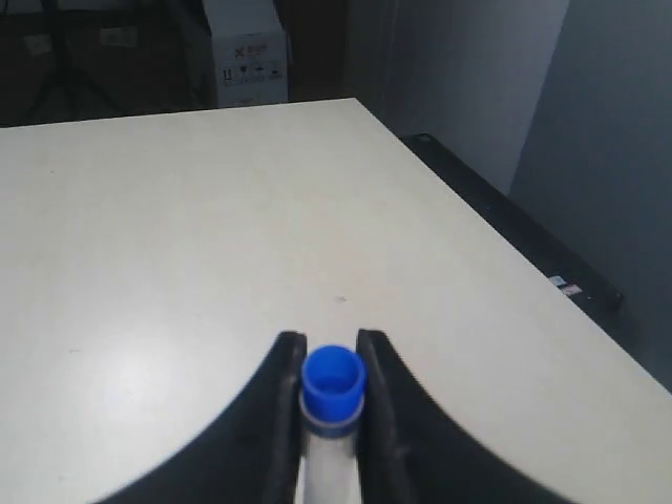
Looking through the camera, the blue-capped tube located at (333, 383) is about 10.0cm away.
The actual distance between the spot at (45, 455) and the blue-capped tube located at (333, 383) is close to 28.9cm.
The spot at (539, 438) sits 34.4cm from the camera.
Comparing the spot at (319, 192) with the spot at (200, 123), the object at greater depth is the spot at (200, 123).
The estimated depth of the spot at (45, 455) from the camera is 30.9cm.
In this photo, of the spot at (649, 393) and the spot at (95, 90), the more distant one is the spot at (95, 90).
